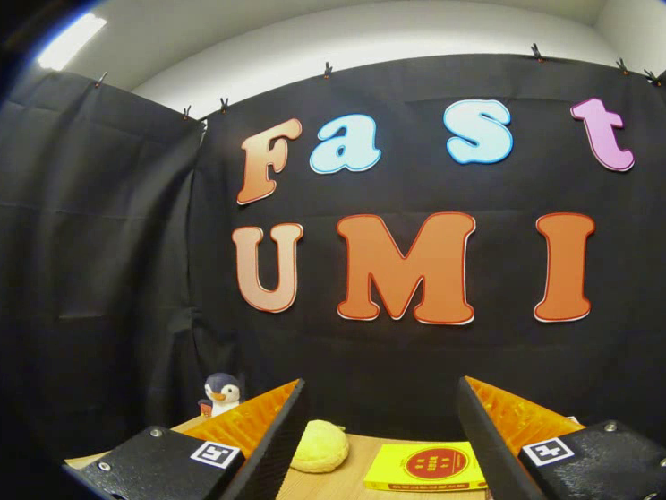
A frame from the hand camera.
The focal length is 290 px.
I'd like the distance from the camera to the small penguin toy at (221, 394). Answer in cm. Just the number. 62
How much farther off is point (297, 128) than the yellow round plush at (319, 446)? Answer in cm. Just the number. 44
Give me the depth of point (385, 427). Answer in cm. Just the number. 69
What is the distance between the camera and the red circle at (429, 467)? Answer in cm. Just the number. 41
